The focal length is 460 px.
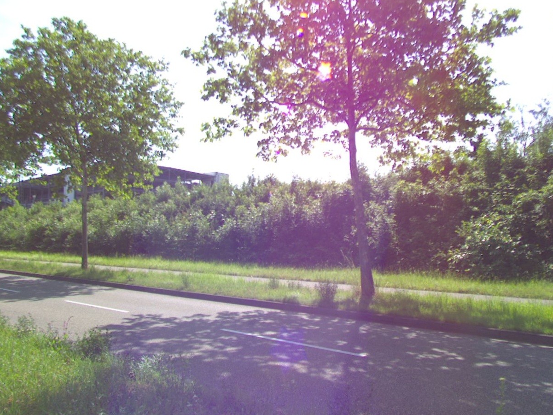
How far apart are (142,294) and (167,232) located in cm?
2165

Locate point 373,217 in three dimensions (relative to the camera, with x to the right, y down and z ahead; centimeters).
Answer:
(542, 56, 2615)

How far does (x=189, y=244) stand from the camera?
32.6m

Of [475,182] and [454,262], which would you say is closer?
[454,262]

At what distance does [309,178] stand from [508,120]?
22519 millimetres

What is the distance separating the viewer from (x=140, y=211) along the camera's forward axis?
43460mm

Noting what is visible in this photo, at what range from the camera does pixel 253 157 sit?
14653 mm

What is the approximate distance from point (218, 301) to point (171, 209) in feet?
94.5

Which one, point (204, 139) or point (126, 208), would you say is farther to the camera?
point (126, 208)

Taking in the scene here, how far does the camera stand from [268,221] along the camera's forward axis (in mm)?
27634

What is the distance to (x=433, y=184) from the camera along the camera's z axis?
1080 inches

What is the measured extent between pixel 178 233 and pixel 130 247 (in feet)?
17.2

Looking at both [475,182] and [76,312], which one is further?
[475,182]

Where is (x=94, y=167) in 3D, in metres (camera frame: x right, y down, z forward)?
(-9.21, -1.97, 22.98)

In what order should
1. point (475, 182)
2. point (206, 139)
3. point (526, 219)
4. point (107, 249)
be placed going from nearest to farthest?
point (206, 139) → point (526, 219) → point (475, 182) → point (107, 249)

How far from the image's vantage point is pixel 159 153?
23.0 meters

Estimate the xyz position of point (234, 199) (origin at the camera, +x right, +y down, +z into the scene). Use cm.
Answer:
(-314, -57, 3407)

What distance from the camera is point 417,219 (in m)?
24.2

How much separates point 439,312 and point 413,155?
21.1 ft

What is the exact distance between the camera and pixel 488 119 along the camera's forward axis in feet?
33.5

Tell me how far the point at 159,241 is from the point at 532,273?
25.1 metres

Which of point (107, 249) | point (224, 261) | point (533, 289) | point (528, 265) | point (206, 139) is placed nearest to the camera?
point (206, 139)

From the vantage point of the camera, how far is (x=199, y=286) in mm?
14167
